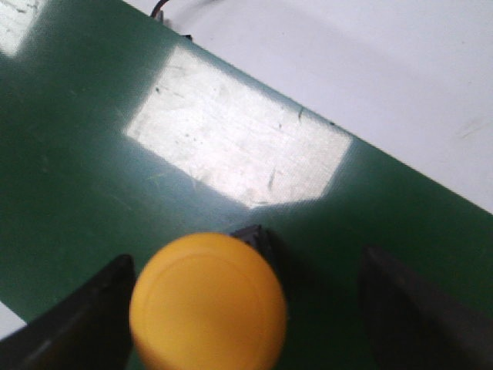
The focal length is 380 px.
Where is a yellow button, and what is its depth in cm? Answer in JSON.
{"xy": [208, 306], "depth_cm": 7.9}
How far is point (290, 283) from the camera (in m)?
0.160
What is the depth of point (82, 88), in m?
0.183
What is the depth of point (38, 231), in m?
0.175
